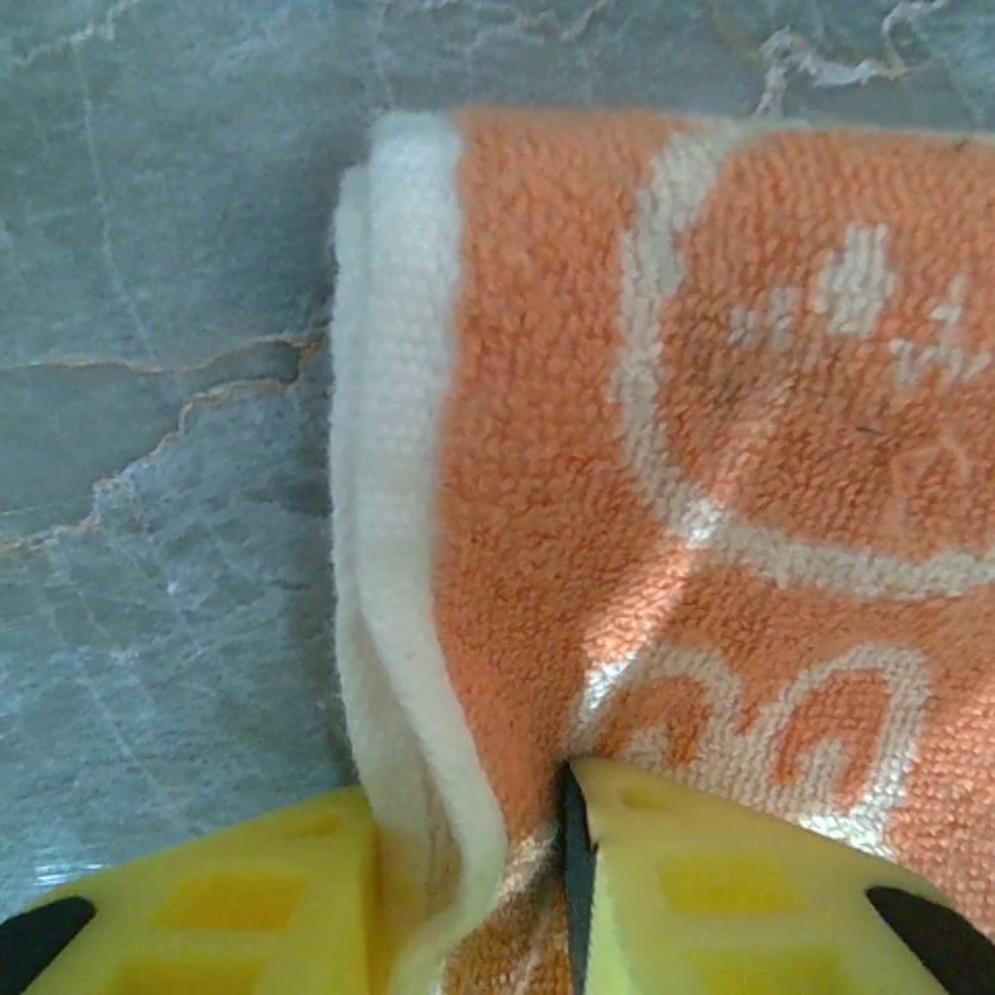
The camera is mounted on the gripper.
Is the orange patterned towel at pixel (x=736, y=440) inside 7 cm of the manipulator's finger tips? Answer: yes
